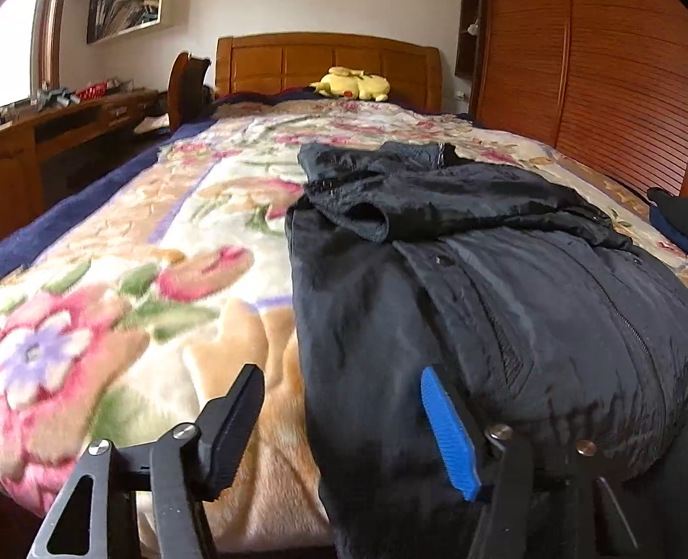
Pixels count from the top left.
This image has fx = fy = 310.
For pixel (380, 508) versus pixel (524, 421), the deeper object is pixel (524, 421).
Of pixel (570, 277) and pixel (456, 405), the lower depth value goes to pixel (456, 405).
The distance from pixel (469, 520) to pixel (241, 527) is 8.8 cm.
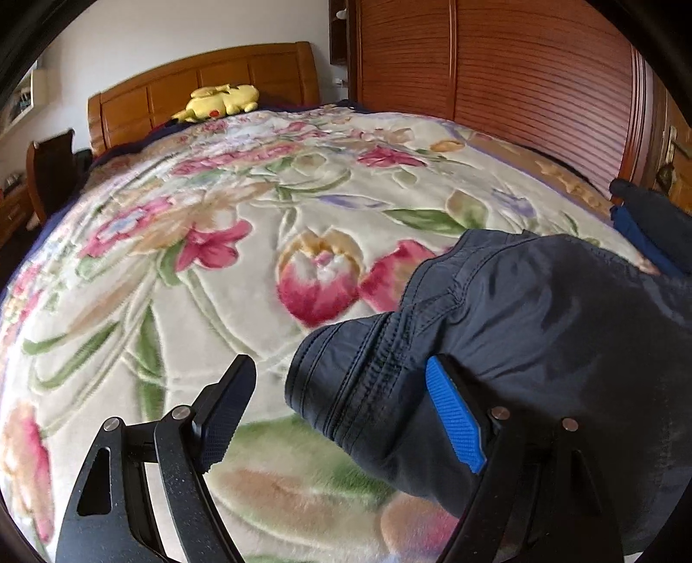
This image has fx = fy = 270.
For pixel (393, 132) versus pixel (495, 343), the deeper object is pixel (393, 132).
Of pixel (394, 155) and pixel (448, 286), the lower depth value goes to pixel (448, 286).
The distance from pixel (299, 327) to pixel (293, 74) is 175.8 cm.
